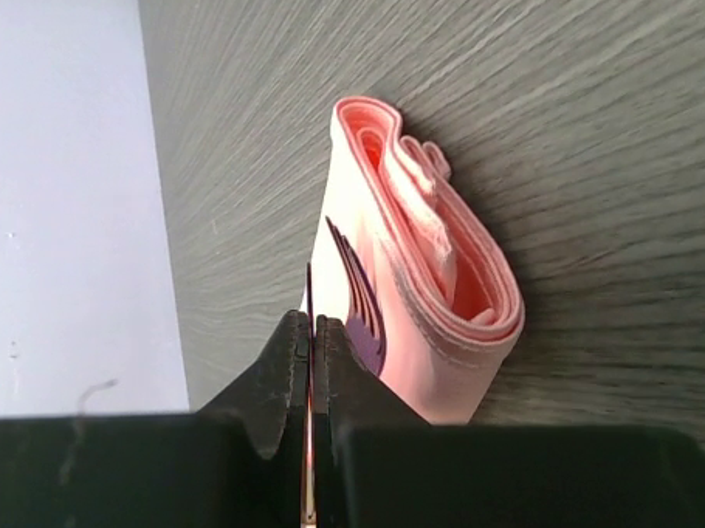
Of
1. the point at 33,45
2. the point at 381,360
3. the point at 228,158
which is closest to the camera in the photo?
the point at 381,360

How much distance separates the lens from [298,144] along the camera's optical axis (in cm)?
25.1

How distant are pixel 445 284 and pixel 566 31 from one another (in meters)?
0.055

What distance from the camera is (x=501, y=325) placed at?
12.4 centimetres

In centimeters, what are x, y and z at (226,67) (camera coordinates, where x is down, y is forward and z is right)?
(-11.1, 34.0, -7.1)

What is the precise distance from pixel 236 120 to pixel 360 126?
0.184 metres

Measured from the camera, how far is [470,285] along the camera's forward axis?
136 millimetres

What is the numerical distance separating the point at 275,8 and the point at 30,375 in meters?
0.536

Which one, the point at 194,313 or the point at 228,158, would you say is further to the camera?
the point at 194,313

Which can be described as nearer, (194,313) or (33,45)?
(194,313)

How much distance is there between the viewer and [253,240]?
0.330 m

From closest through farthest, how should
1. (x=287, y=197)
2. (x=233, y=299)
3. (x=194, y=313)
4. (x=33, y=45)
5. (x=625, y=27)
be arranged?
1. (x=625, y=27)
2. (x=287, y=197)
3. (x=233, y=299)
4. (x=194, y=313)
5. (x=33, y=45)

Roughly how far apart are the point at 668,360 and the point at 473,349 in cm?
3.6

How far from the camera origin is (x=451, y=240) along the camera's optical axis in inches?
5.26

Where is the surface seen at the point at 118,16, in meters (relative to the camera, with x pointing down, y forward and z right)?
(-0.289, 0.691, -0.273)

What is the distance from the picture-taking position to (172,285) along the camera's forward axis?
0.691m

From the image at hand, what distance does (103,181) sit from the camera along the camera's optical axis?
2.201ft

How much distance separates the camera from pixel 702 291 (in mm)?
97

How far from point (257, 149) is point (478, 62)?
17.9 cm

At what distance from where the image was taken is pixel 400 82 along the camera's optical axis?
172 millimetres

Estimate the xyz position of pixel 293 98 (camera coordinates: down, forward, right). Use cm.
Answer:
(-6.9, 25.0, -2.5)

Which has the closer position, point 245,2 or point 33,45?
point 245,2

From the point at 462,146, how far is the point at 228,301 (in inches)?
11.10
